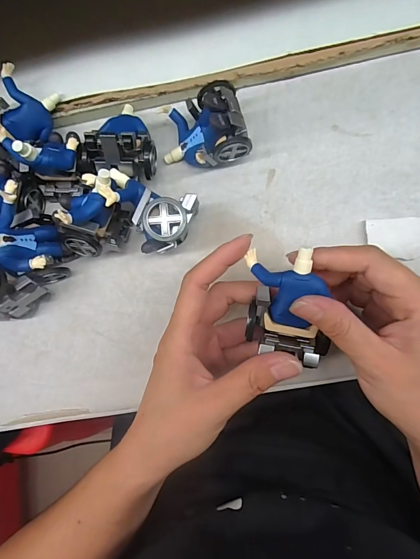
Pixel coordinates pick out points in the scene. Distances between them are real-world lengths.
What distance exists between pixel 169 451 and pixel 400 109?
10.92 inches

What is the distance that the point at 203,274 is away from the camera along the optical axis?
0.193 metres

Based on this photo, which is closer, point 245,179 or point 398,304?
point 398,304

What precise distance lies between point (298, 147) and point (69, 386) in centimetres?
24.9

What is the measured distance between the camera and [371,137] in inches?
9.97

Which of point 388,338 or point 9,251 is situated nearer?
point 388,338

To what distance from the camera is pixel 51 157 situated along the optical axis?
0.755 feet

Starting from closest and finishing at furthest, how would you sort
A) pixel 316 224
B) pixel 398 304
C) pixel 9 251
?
pixel 398 304, pixel 9 251, pixel 316 224

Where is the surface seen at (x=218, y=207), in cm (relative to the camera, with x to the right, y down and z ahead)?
(0.6, -5.5, 26.1)

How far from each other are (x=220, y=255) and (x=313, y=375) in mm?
112

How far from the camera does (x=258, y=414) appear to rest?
0.336m

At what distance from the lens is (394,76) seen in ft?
0.837

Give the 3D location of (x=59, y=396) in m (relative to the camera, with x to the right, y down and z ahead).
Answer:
(-0.114, 0.088, 0.261)

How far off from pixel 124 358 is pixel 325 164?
207mm

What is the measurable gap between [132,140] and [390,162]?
7.19 inches

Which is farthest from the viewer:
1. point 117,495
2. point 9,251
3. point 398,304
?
point 9,251

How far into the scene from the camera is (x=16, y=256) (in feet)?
0.763

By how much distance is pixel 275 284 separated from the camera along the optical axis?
7.34 inches

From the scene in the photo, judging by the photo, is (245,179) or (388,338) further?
(245,179)

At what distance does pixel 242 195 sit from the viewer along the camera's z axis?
10.25 inches

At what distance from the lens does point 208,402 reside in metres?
0.181

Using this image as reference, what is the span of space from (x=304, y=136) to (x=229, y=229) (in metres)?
0.090

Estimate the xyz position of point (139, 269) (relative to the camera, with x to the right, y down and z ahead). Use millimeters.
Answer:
(-54, -8, 264)
